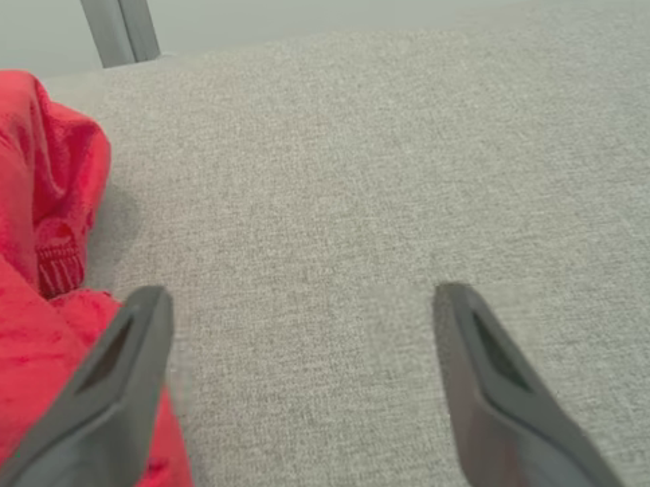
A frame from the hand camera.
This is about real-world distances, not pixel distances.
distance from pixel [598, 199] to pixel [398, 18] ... 0.53 m.
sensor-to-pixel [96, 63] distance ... 0.70 m.
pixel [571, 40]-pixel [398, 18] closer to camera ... Pixel [571, 40].
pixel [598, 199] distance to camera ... 0.25 m.
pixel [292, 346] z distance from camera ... 0.20 m.
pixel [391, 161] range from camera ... 0.28 m.
